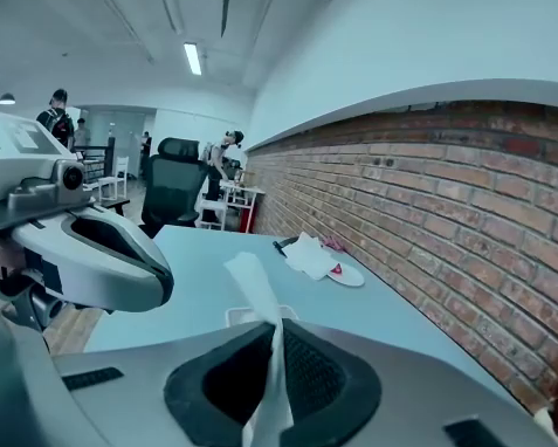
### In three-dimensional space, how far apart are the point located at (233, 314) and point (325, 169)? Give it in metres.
about 1.04 meters

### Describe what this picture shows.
A robot gripper holds a thin white sheet above a table beside a brick wall, with another robot arm to the left and people and an office chair in the background.

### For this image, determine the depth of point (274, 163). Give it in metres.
about 2.18 meters

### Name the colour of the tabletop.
Light blue

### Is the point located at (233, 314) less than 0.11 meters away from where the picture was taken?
no

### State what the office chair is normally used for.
Sitting at a desk

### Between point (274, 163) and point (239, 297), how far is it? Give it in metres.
about 2.04 meters

